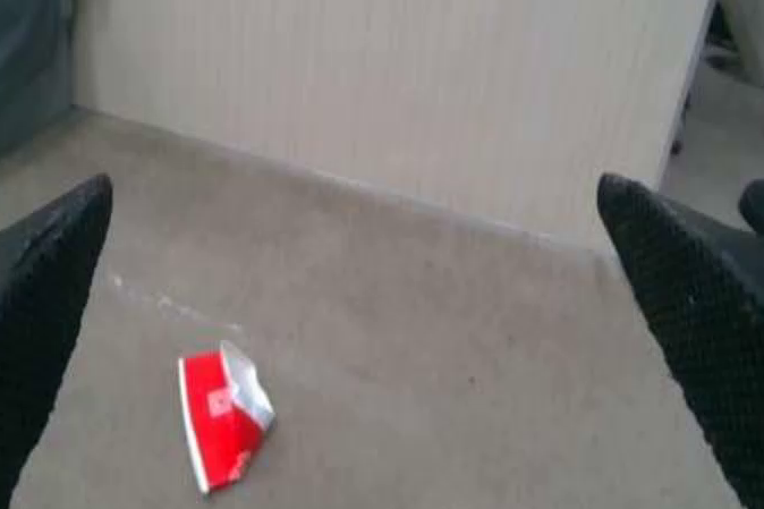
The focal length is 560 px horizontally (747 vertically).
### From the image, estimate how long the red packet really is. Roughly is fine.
138 millimeters.

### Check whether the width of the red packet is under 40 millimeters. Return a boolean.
False

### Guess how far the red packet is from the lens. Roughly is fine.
649 millimeters.

